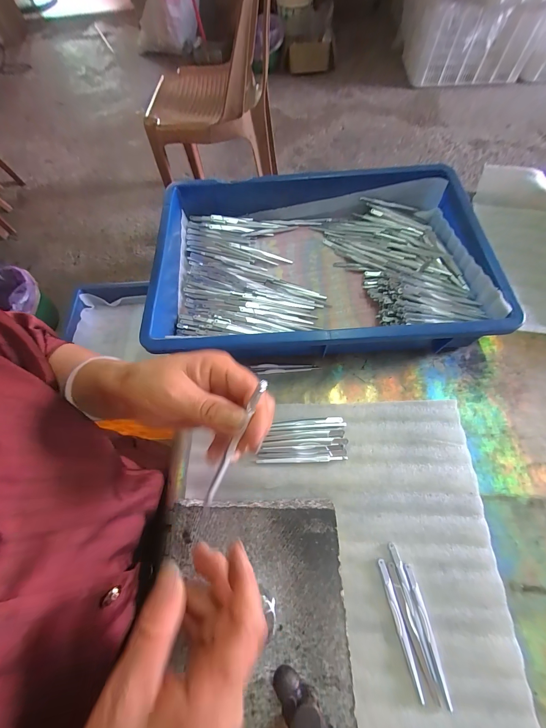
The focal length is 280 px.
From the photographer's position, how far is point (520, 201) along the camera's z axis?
472 mm

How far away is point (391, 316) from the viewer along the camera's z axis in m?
0.36

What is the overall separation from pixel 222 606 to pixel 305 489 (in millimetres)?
155

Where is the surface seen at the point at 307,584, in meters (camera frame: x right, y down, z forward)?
(0.029, 0.184, 0.235)

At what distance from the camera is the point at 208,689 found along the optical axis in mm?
136

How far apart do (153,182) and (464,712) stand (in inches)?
73.33

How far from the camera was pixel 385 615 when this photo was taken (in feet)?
0.87

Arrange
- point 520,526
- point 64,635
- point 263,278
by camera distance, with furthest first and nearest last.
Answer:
point 263,278 → point 520,526 → point 64,635

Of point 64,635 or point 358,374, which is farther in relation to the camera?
point 358,374

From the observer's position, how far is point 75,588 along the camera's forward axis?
184 mm

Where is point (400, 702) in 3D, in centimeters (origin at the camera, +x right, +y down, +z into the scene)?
(11.0, 29.2, 24.4)

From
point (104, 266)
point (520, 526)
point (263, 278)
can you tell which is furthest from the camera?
point (104, 266)

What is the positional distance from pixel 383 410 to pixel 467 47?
7.096 ft

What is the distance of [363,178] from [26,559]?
0.55m

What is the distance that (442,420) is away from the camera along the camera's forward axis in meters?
0.34

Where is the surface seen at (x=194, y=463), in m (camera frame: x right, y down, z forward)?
(-0.092, 0.117, 0.331)

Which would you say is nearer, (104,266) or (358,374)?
(358,374)

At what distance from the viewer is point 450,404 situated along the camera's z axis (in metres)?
0.34

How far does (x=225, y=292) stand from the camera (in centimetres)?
41.3

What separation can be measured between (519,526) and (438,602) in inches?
4.63

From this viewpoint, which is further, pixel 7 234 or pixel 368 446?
pixel 7 234

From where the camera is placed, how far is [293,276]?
0.44 meters

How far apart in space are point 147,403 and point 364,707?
321 millimetres
